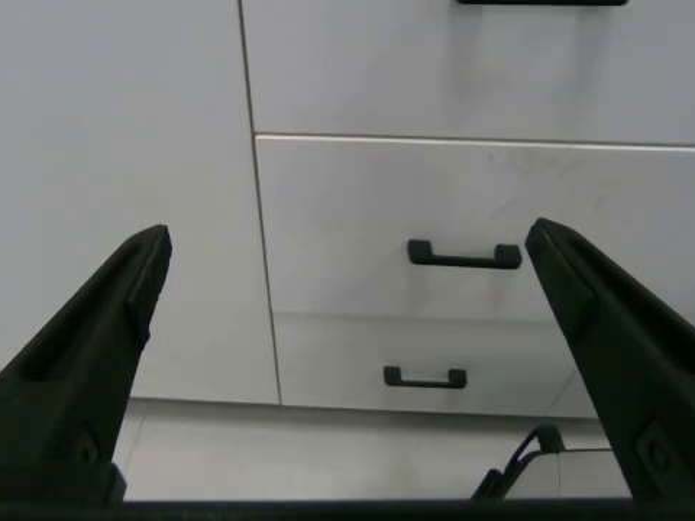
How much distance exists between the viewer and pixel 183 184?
1.239 feet

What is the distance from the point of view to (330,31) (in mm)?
300

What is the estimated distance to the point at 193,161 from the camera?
0.36m

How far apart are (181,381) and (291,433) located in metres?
0.22

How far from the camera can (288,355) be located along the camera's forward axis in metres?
0.55

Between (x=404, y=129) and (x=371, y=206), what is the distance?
0.07 meters

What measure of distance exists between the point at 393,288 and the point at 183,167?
230 millimetres

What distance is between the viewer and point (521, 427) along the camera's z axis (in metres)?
0.76

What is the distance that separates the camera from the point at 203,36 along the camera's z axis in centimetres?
29.9

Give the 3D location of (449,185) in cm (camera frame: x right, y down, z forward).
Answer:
(8.1, -6.0, 38.9)

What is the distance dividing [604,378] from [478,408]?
1.948 feet

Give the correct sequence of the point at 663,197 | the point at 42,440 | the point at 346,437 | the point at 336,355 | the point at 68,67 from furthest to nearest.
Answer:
the point at 346,437, the point at 336,355, the point at 663,197, the point at 68,67, the point at 42,440

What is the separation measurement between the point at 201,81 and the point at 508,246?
29.3 centimetres

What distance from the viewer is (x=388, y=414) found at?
0.76 meters

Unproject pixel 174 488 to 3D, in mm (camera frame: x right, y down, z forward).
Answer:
(-252, 331, 661)

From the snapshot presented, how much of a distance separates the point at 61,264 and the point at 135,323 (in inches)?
16.03

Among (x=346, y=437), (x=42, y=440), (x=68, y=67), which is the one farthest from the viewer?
(x=346, y=437)

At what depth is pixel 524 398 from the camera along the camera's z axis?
636mm

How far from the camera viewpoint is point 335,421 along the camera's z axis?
74.1 cm

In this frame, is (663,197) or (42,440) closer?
(42,440)

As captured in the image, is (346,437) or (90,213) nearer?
(90,213)

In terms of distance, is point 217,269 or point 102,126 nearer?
point 102,126

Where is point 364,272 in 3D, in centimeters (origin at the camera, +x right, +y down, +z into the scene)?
(1.5, 1.2, 45.7)
